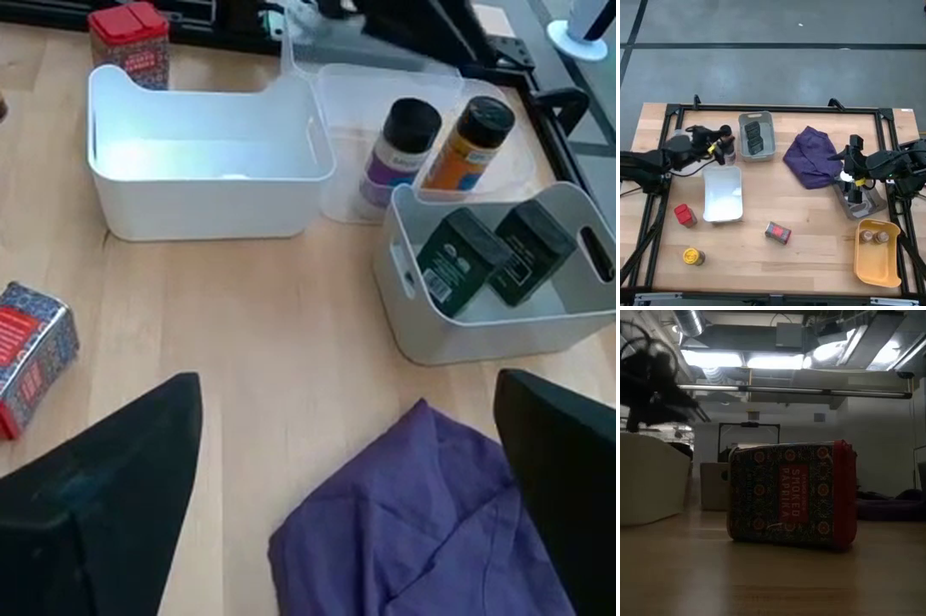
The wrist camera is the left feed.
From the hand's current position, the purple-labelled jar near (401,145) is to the right.
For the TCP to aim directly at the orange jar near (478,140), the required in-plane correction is 16cm to the right and 2cm up.
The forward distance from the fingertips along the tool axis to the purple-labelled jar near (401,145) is 39cm.
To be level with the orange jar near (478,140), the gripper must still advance 41cm.
